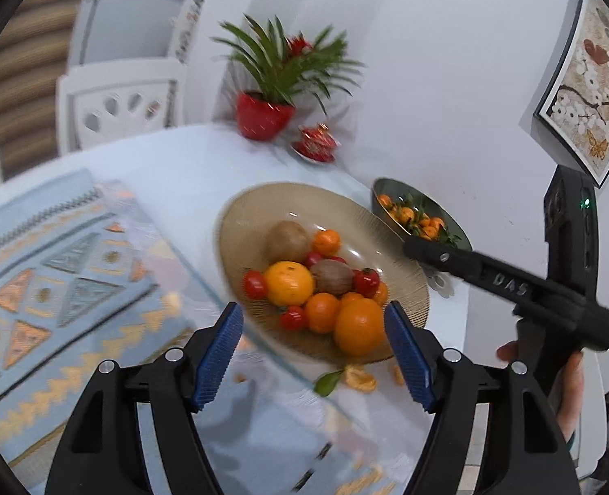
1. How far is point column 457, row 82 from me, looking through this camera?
417 mm
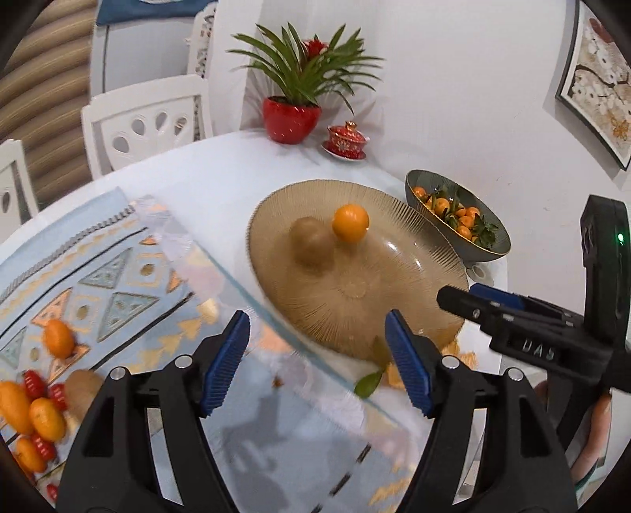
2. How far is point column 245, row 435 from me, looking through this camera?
156 mm
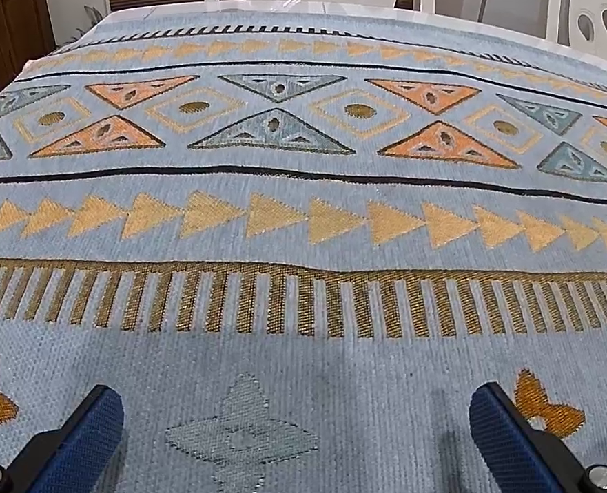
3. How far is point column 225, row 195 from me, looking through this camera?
193 mm
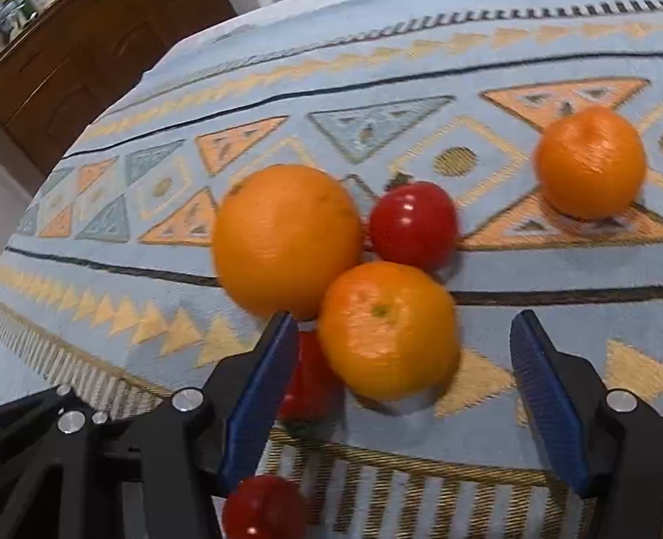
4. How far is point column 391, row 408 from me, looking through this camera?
137 mm
